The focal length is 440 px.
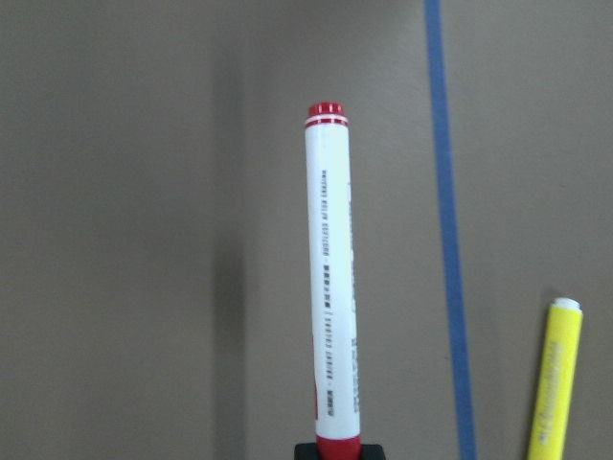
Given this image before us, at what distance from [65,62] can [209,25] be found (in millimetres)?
81

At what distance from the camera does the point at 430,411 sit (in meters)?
0.243

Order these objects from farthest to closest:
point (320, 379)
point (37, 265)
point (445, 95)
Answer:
point (445, 95)
point (37, 265)
point (320, 379)

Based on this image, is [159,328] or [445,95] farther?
[445,95]

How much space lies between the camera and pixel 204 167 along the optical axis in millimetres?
245

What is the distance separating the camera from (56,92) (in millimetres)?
241

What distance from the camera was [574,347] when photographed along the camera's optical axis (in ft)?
0.802

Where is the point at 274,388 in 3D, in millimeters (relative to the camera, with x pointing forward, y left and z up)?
(236, 17, -83)

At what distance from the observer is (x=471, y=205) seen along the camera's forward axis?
0.850 ft

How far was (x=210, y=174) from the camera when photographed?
245 mm

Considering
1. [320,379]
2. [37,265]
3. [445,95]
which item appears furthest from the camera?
[445,95]

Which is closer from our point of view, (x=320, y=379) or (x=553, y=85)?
(x=320, y=379)

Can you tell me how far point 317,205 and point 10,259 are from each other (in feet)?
0.598

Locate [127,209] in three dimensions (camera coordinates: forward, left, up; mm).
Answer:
(238, 96, 12)

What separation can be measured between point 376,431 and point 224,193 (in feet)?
0.503

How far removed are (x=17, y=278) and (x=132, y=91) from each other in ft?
0.380

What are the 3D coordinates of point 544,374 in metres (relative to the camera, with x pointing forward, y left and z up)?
(0.246, -0.132, -0.079)

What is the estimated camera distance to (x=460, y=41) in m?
0.269

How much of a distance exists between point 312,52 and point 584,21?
0.176m

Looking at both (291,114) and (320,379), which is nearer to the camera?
(320,379)

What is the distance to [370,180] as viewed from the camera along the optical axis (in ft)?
0.834

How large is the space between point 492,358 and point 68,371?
0.748ft

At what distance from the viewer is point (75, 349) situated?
0.749 ft
